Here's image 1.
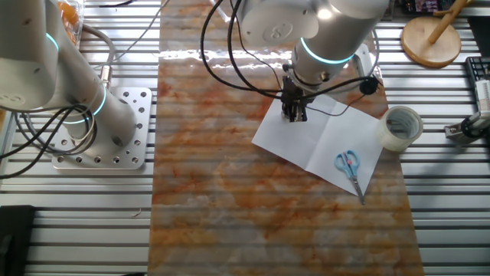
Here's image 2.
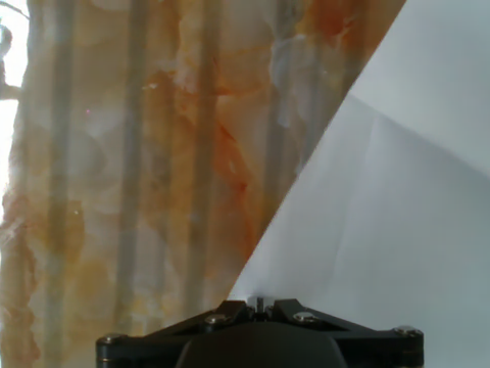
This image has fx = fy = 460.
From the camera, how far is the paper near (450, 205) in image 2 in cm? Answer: ~25.3 centimetres.
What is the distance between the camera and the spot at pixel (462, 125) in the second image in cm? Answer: ~24.8 centimetres.
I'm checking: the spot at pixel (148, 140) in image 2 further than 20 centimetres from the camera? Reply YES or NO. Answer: YES.
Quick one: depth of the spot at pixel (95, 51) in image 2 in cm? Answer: ~25.5 centimetres.
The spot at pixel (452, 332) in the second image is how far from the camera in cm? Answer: ~26.0 centimetres.
